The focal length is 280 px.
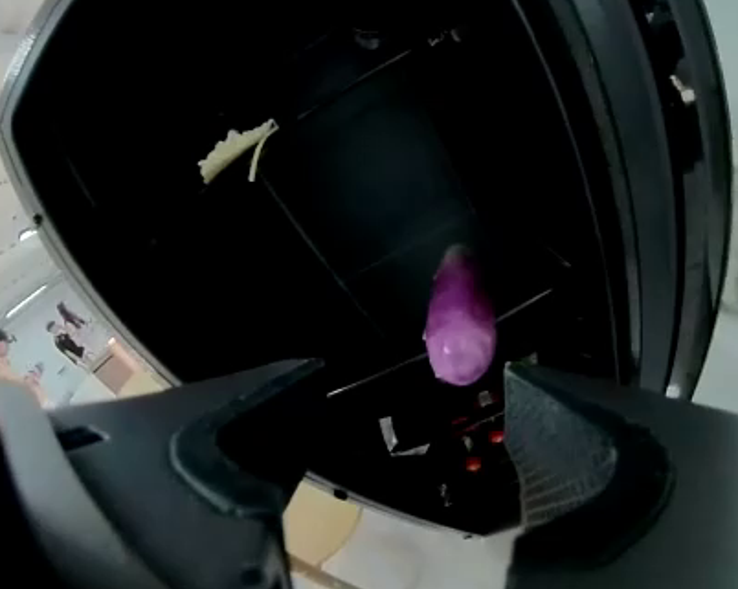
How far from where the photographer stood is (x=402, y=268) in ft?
1.588

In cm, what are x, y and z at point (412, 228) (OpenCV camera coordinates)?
(7.0, -10.8, 44.1)

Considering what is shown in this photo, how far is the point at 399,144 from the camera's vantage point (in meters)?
0.367

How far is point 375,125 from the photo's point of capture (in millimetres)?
357

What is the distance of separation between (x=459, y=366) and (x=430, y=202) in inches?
12.51

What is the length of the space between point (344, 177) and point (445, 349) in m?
0.334

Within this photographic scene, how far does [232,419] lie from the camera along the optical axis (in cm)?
5.7

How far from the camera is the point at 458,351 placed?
0.160m

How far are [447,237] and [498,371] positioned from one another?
31.5 cm

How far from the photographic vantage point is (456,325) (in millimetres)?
166

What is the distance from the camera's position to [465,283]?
0.192 meters

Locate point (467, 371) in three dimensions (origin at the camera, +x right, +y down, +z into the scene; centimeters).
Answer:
(5.7, 4.7, 15.9)

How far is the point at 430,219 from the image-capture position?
0.428 meters

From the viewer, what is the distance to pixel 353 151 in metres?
0.382

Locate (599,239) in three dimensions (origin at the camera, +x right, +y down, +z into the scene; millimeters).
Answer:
(139, -27, 132)
